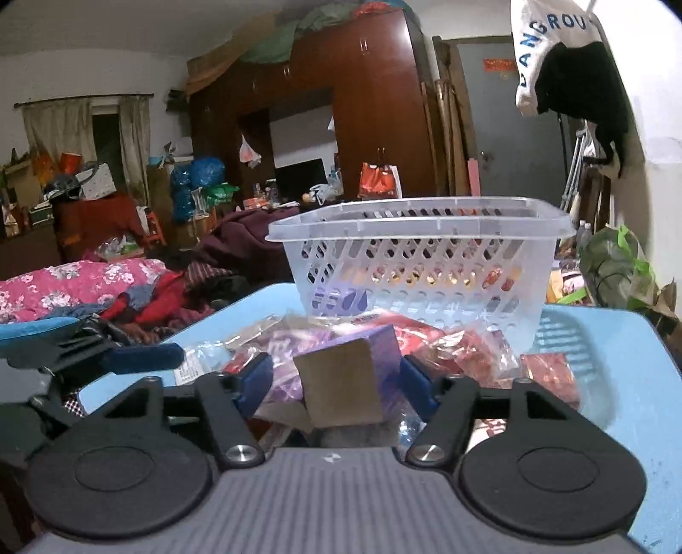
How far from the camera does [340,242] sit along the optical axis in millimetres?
281

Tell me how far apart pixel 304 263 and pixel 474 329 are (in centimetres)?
17.4

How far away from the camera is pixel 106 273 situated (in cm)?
126.9

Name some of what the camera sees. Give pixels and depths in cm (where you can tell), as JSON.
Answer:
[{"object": "blue table", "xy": [631, 375]}, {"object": "purple box", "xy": [367, 366], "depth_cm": 11.8}, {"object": "clear plastic basket", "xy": [422, 264]}]

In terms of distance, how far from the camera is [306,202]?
2.942 meters

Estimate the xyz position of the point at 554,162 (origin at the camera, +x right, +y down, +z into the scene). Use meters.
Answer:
(1.762, -1.003, 2.019)

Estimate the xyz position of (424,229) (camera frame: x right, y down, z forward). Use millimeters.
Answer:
(66, -43, 235)

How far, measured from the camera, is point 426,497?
0.045m

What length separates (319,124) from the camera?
2.993m

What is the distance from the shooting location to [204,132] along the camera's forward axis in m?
3.176

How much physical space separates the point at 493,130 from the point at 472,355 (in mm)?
2655

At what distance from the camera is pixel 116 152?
9.252 ft

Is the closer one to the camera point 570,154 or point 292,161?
point 570,154

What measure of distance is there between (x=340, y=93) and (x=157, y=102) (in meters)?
2.539

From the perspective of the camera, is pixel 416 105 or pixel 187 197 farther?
pixel 187 197

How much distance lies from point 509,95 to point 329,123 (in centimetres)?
167.3

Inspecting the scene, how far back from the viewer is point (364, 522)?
4.1 centimetres

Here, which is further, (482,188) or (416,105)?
(482,188)
